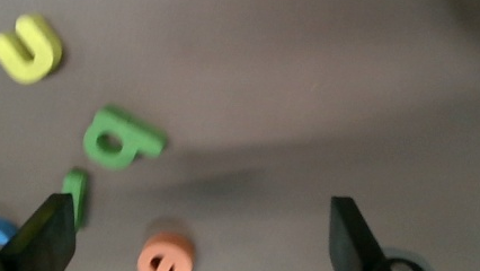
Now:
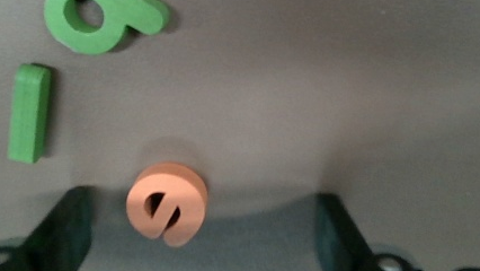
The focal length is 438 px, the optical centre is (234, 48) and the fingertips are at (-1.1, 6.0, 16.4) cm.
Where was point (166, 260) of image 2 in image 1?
out of view
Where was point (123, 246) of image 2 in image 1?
out of view
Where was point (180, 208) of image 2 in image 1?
[174, 265]
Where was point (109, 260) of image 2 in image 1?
out of view
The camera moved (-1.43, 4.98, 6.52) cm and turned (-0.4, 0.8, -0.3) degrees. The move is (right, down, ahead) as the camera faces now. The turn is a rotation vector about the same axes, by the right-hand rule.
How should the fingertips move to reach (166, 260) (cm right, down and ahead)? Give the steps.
Match in image 1: out of view, so can't triangulate
Depth ≈ 15.1 cm
Right of the camera = (x - centre x) * depth / focal length = (166 - 234) * 15.1 / 438 = -2.3 cm
Down from the camera = (y - centre y) * depth / focal length = (260 - 48) * 15.1 / 438 = 7.3 cm
Offset = (right, down, depth) - fingertips = (-2.3, 7.3, 15.1) - (-1.1, 6.0, 16.4) = (-1.2, 1.3, -1.3) cm
Would closing now pinch that exact spot? maybe
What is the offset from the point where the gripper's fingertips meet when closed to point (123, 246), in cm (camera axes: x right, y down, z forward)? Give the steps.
Match in image 1: out of view, so can't triangulate
Depth ≈ 15.1 cm
Right of the camera = (x - centre x) * depth / focal length = (123 - 234) * 15.1 / 438 = -3.8 cm
Down from the camera = (y - centre y) * depth / focal length = (246 - 48) * 15.1 / 438 = 6.8 cm
Offset = (right, down, depth) - fingertips = (-3.8, 6.8, 15.1) - (-1.1, 6.0, 16.4) = (-2.7, 0.8, -1.3) cm
Would closing now pinch that exact spot? maybe
